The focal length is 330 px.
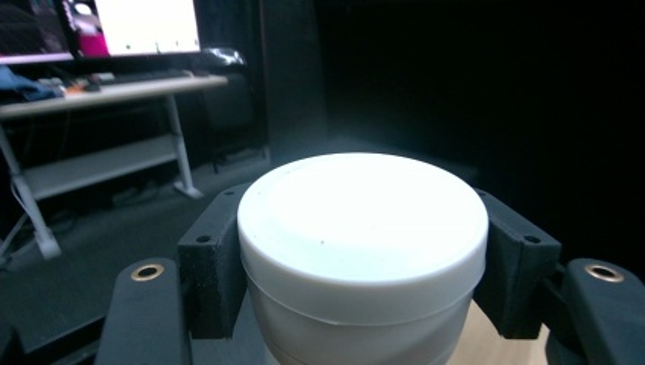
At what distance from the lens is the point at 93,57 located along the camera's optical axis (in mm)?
2005

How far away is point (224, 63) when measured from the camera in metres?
2.237

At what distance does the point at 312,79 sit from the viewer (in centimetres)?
130.5

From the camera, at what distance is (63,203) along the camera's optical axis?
1.858m

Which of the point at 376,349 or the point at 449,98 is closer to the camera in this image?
the point at 376,349

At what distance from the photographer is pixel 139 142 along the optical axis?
6.025ft

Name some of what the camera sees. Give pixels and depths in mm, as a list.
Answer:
- monitor desk (114,87): 1425 mm

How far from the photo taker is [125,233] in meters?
1.746

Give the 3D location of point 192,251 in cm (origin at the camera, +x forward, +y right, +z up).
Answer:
(6.9, -2.7, -1.4)

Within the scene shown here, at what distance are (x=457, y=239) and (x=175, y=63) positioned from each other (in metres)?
2.489

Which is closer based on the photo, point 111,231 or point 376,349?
point 376,349

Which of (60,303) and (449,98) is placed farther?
(60,303)

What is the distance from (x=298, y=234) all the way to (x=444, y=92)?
3.262 ft

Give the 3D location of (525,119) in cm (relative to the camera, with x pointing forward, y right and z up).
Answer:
(81.0, 50.1, 15.7)

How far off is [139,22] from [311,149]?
150.5 cm

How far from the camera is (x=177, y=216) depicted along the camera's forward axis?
1897 millimetres

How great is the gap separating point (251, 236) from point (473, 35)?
0.970 m

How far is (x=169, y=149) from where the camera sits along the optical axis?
195.7 centimetres
